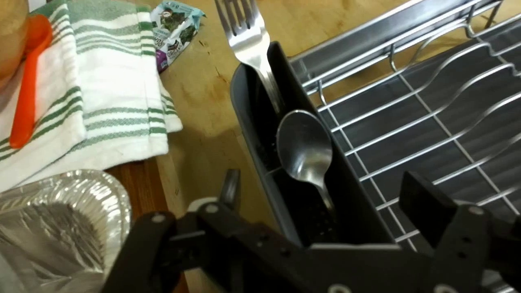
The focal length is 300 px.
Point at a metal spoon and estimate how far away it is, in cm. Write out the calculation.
Position in the image: (304, 142)
Endpoints: (279, 159), (332, 159)
Span in pixels = 332 - 279 = 53 px
Physical span: about 3.5 cm
Depth = focal length * physical span / span in pixels = 300 * 3.5 / 53 = 19.8 cm
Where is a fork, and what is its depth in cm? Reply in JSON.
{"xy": [252, 45], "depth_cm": 23.3}
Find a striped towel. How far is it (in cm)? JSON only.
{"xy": [113, 81], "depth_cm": 27.3}
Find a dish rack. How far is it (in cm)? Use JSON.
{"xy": [411, 162], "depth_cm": 28.6}
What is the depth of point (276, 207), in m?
0.187
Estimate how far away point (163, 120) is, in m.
0.267
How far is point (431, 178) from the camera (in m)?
0.276
